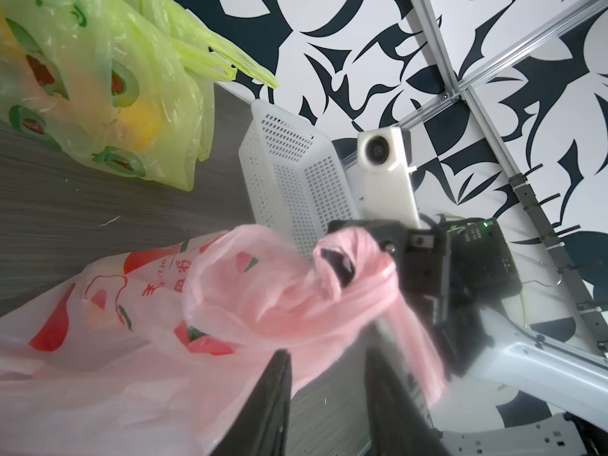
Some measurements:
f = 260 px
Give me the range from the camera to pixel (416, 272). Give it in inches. 7.2
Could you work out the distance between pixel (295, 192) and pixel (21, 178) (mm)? 432
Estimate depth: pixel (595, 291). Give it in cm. 51.8
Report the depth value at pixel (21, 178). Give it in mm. 277
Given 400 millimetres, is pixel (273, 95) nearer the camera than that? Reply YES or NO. NO
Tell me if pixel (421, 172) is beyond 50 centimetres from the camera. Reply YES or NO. YES
